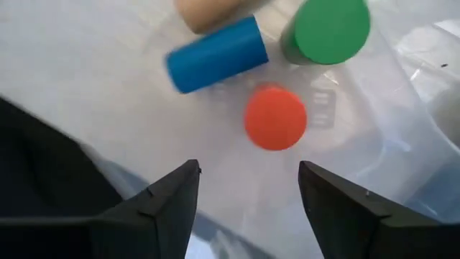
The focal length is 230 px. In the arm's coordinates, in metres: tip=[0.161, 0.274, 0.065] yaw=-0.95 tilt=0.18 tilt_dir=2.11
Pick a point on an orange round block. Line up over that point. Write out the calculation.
Orange round block: pixel (275, 118)
Spot straight below the gripper: (260, 121)
Error right in the picture ≈ 0.009 m
Error up in the picture ≈ 0.024 m
Picture right, in the arm's axes = (cos(yaw), sin(yaw)) = (cos(-0.95), sin(-0.95)) = (0.582, -0.813)
Picture up, in the arm's axes = (-sin(yaw), cos(yaw)) = (0.813, 0.582)
Move = error right × picture right + error up × picture up = 0.009 × (0.582, -0.813) + 0.024 × (0.813, 0.582) = (0.025, 0.007) m
New position = tip + move = (0.161, 0.274) + (0.025, 0.007) = (0.186, 0.281) m
Length of the move = √(0.025² + 0.007²) = 0.026 m
Lined up before moving (within 0.02 m)? 0.026 ≥ 0.02, so no
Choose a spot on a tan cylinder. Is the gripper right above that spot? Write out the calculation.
Tan cylinder: pixel (205, 14)
Spot straight below the gripper: (260, 121)
Error right in the picture ≈ -0.034 m
Error up in the picture ≈ 0.071 m
Picture right, in the arm's axes = (cos(yaw), sin(yaw)) = (cos(-0.95), sin(-0.95)) = (0.582, -0.813)
Picture up, in the arm's axes = (-sin(yaw), cos(yaw)) = (0.813, 0.582)
Move = error right × picture right + error up × picture up = -0.034 × (0.582, -0.813) + 0.071 × (0.813, 0.582) = (0.038, 0.069) m
New position = tip + move = (0.161, 0.274) + (0.038, 0.069) = (0.199, 0.343) m
Length of the move = √(0.038² + 0.069²) = 0.079 m
Lined up (within 0.02 m)? 0.079 ≥ 0.02, so no
